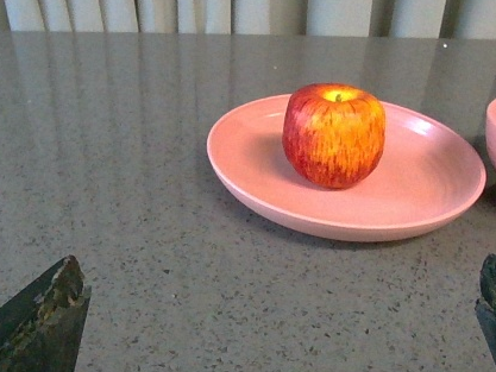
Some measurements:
Operator: I'm wondering whether the apple is less wide than 3 centimetres. Answer yes or no.
Robot: no
Operator: please estimate depth for the apple
A rough figure will do. Don't use digits.
Robot: thirty centimetres
Operator: Give an estimate of the distance between the plate at (421, 197) and the apple at (333, 136). A rough figure will do. Don't use digits.
Robot: eight centimetres
